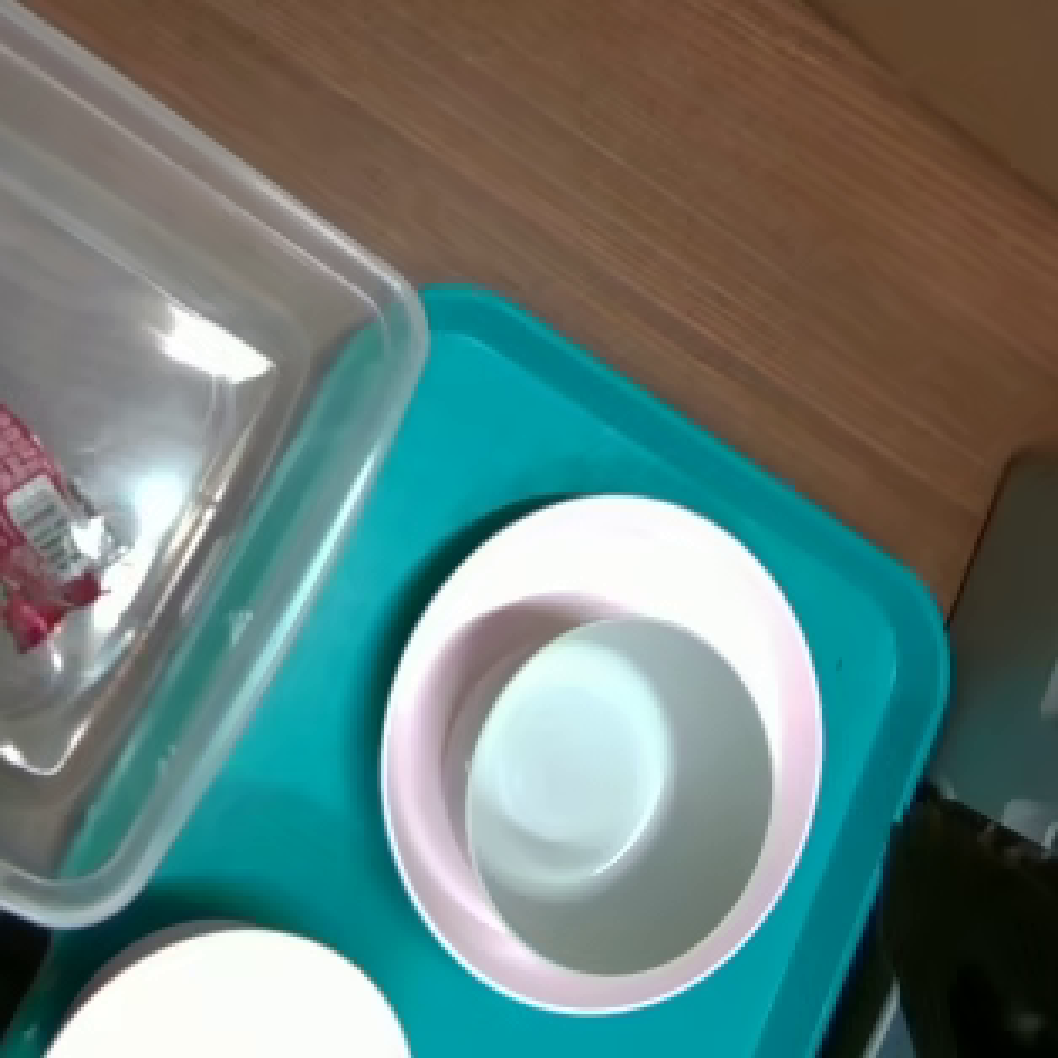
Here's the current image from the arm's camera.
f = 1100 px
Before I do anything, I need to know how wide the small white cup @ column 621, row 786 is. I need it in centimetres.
Around 11.5 centimetres.
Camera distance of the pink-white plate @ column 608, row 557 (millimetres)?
Around 416 millimetres.
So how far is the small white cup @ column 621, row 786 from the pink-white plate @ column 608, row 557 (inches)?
Around 3.5 inches.
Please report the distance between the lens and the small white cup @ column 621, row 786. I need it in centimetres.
Around 42.0 centimetres.
